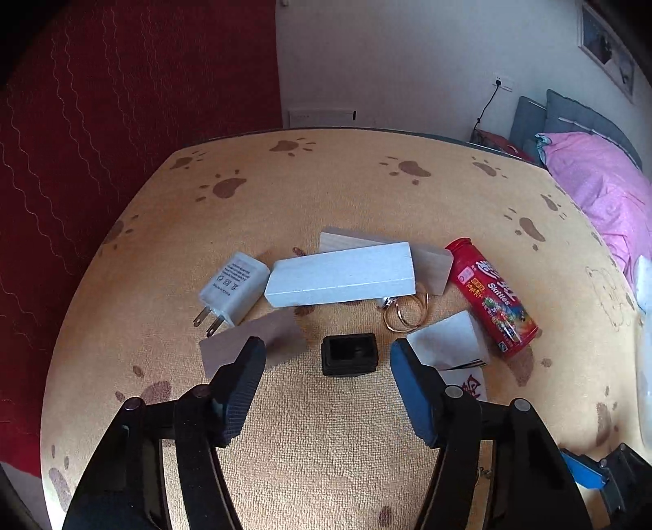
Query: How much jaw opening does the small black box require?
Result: 28 millimetres
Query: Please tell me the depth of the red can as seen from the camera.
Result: 131 millimetres
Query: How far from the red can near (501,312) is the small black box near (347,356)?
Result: 103 millimetres
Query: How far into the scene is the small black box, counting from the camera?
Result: 121 millimetres
